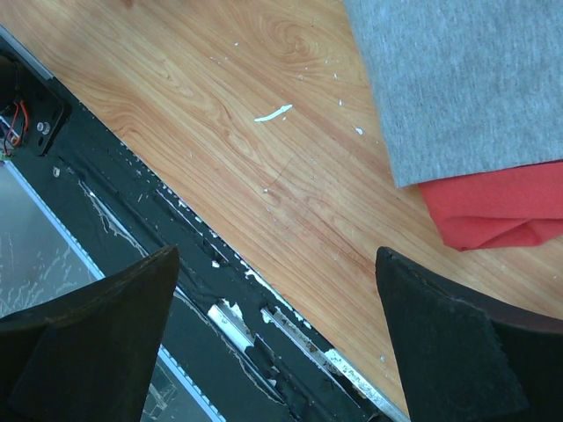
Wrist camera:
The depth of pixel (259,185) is 28.0 cm.
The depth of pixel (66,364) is 7.2 cm.
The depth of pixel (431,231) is 22.9 cm.
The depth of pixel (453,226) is 20.3 cm.
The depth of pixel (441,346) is 9.0 cm.
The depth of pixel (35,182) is 38.8 cm.
